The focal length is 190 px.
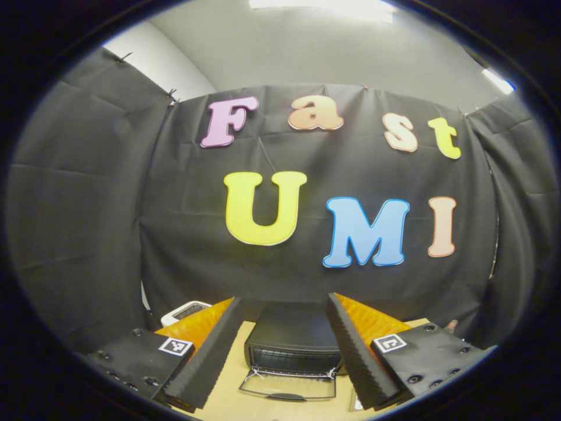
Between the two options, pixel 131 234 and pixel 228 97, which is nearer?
pixel 131 234

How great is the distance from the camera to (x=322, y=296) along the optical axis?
690 mm

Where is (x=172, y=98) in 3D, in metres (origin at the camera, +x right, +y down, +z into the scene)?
(-0.745, -0.893, 0.915)

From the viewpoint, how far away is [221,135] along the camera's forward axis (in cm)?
83.4

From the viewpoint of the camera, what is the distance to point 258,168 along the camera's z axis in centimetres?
79.0

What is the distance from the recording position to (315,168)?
0.76 meters

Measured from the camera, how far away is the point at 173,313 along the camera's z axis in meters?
0.49

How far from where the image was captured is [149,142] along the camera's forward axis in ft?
2.70

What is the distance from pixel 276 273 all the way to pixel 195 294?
438 millimetres

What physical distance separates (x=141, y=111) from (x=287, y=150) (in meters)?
0.92

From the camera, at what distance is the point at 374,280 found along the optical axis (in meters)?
0.67

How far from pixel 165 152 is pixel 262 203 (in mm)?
661

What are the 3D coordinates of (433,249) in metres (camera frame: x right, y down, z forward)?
(0.700, 0.195, 0.627)

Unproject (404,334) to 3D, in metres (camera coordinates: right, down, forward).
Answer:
(0.064, 0.071, 0.059)

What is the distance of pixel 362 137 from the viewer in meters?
0.73

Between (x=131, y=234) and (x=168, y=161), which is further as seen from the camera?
(x=168, y=161)

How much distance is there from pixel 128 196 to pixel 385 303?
136.3 cm

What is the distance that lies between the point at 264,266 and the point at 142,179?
826 millimetres

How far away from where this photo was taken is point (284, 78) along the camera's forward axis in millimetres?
1883

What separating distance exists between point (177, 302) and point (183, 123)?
113.4cm
